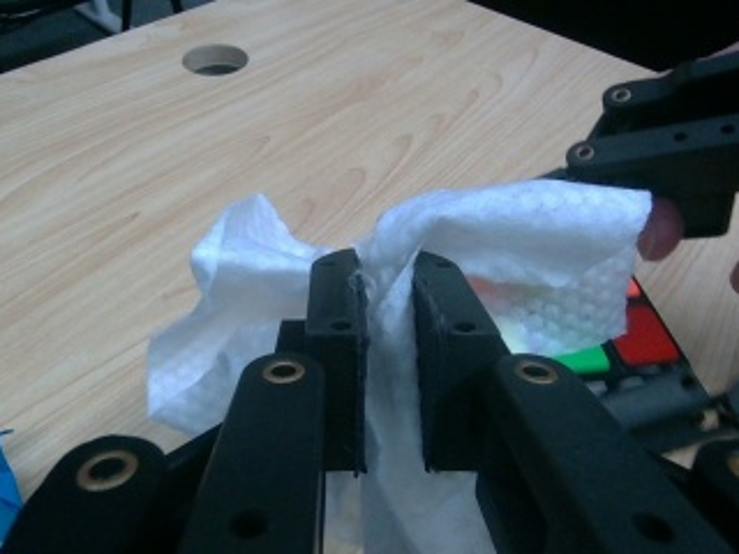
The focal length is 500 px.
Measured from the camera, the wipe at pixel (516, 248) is 10 centimetres away.
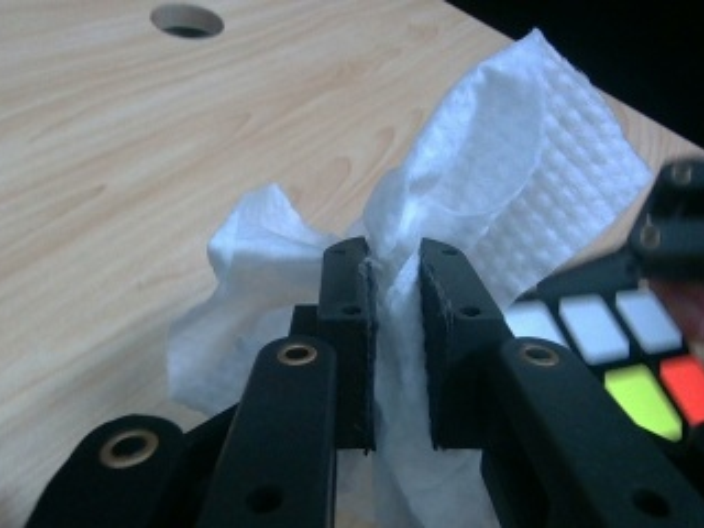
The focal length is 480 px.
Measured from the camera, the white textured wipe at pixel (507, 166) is 11 centimetres away.
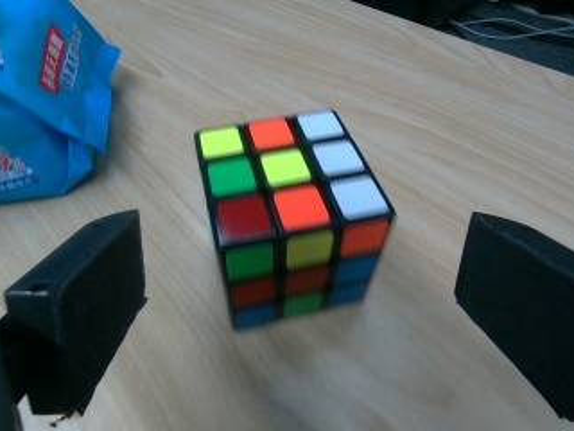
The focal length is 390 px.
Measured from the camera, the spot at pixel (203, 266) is 17 centimetres away.
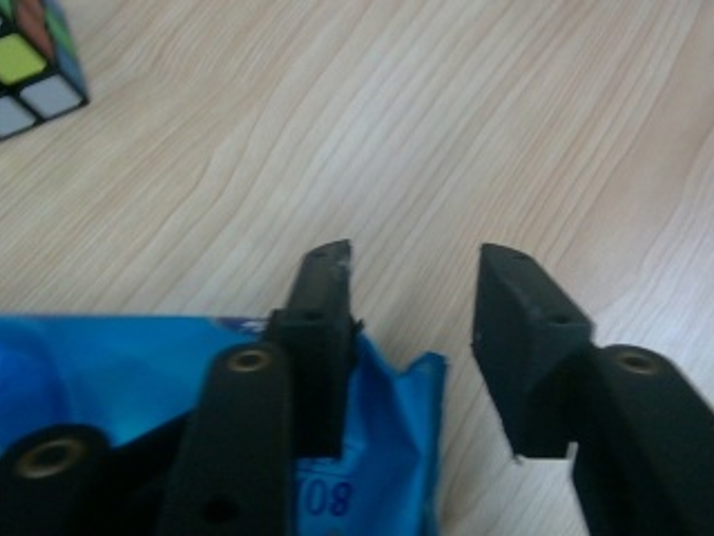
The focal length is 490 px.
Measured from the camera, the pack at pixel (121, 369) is 14 centimetres away.
